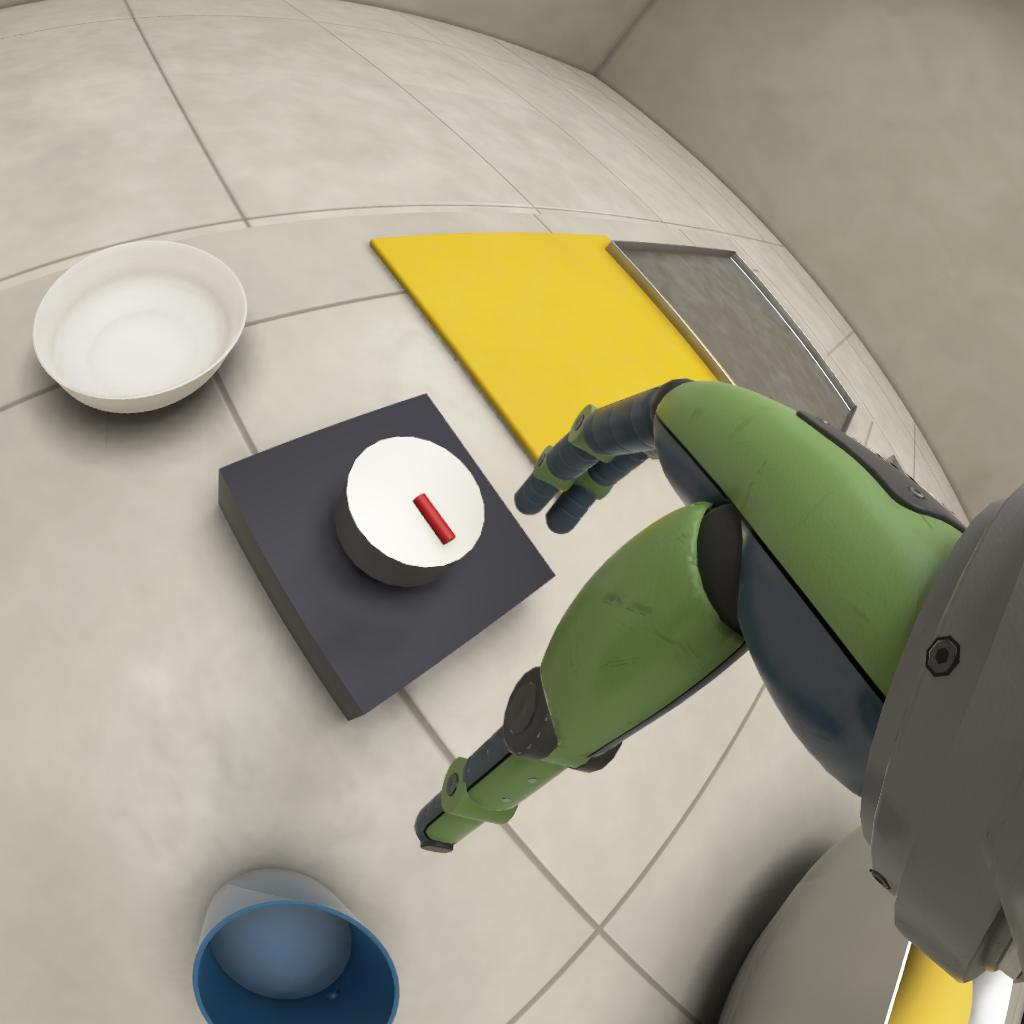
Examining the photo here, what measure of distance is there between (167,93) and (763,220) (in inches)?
111.35

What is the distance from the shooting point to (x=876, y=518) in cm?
5.6

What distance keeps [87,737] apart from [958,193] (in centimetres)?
328.8

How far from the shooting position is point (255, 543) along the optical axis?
29.7 cm

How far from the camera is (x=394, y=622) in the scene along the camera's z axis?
316 millimetres

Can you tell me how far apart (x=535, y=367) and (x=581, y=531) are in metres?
0.194

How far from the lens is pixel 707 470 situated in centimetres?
8.8

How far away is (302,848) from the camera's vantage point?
0.262 meters

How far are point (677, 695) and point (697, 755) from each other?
44.0 cm

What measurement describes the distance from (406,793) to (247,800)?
0.107 metres

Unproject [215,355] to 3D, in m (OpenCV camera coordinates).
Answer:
(-0.243, -0.128, 0.366)

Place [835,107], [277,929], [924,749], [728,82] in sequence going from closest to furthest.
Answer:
[924,749] → [277,929] → [835,107] → [728,82]

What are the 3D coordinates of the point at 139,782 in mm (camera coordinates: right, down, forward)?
(-227, 165, 230)

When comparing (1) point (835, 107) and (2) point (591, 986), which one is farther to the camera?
(1) point (835, 107)

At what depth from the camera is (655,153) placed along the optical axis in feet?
6.142

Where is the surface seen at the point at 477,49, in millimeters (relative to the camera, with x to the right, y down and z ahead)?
(-146, -1961, 1591)

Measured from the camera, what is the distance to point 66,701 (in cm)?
22.5

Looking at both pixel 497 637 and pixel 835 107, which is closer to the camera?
pixel 497 637

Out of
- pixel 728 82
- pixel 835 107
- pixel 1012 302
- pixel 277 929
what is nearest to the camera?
pixel 277 929

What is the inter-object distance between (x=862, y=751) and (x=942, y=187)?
3.085m

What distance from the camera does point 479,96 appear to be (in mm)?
1201

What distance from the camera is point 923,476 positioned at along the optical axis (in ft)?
5.789
